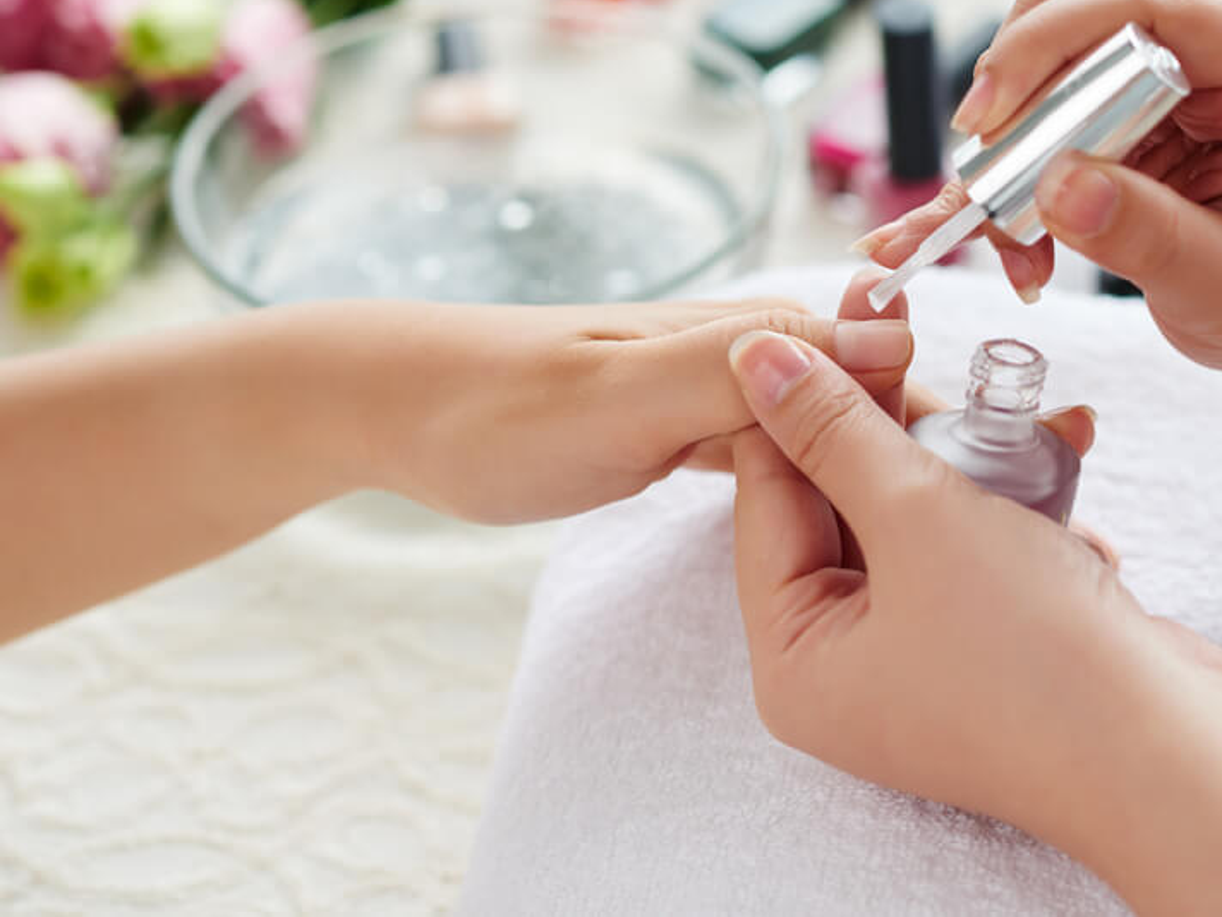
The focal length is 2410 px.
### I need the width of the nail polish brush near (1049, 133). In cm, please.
1.6 cm

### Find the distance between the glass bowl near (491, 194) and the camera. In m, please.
0.612 m

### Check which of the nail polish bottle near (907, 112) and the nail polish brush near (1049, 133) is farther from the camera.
the nail polish bottle

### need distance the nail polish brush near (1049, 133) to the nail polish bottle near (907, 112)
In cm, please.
23.3 cm

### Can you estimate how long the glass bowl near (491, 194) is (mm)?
160 mm

